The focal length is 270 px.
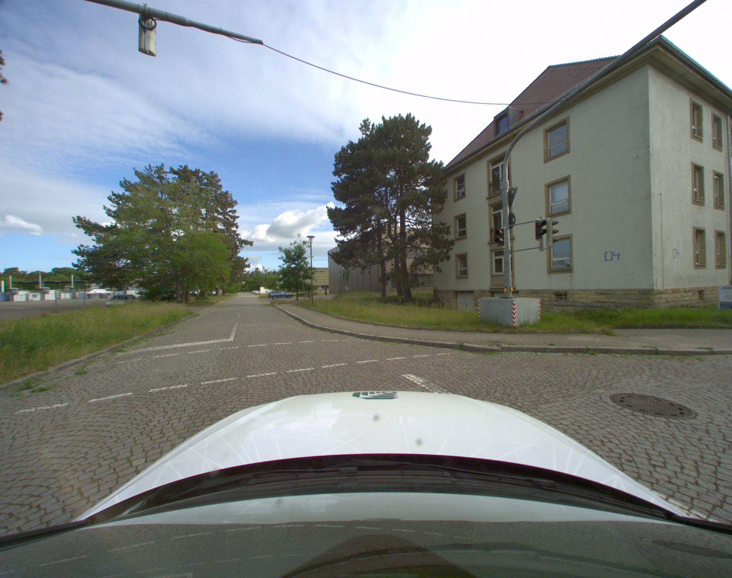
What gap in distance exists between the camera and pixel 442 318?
10209mm

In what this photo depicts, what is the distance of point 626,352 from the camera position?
626cm

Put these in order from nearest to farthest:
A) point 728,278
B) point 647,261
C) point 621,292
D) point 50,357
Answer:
point 50,357 → point 647,261 → point 621,292 → point 728,278

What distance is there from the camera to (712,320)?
9331mm

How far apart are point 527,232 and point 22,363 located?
73.3 ft

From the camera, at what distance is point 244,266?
6603cm

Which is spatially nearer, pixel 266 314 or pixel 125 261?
pixel 266 314

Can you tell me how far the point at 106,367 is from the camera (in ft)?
19.9

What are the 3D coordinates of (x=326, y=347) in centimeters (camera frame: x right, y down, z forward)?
(-120, 160, 739)

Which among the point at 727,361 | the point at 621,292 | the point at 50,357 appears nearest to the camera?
the point at 727,361

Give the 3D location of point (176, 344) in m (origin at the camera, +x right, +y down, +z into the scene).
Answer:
(-5.98, 1.73, 8.43)

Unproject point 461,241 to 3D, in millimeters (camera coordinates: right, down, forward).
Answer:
(8026, -4061, 24331)

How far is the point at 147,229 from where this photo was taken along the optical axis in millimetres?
30447

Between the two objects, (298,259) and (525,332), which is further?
(298,259)

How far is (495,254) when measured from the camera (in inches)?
842

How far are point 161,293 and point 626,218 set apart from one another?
39478 millimetres

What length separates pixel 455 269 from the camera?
2515 centimetres

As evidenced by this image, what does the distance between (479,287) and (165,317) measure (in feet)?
70.3

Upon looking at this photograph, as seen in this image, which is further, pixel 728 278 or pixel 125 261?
pixel 125 261

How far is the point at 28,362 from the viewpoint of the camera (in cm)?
534

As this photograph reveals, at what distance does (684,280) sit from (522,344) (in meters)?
14.5

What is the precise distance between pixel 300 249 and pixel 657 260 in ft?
96.5

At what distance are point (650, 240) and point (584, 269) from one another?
304cm
